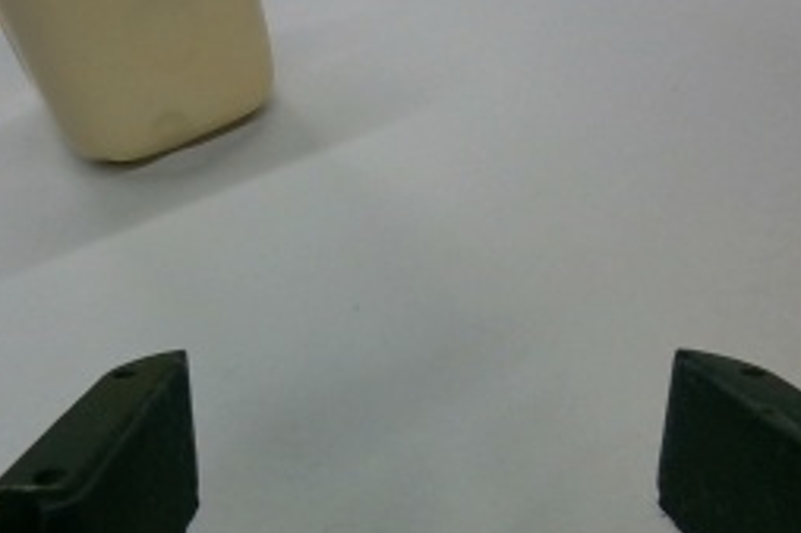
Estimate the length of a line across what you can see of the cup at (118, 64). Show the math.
True size: about 8.5 cm
Edge pixels: (23, 64), (272, 64)
Size in pixels = 272 - 23 = 249 px
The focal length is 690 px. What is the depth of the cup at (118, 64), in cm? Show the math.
Depth = focal length * true size / size in pixels = 690 * 8.5 / 249 = 23.6 cm
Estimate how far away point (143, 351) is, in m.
0.197
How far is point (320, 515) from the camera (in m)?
0.161
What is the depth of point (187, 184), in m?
0.246
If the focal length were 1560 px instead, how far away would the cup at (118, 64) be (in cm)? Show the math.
Depth = focal length * true size / size in pixels = 1560 * 8.5 / 249 = 53.3 cm
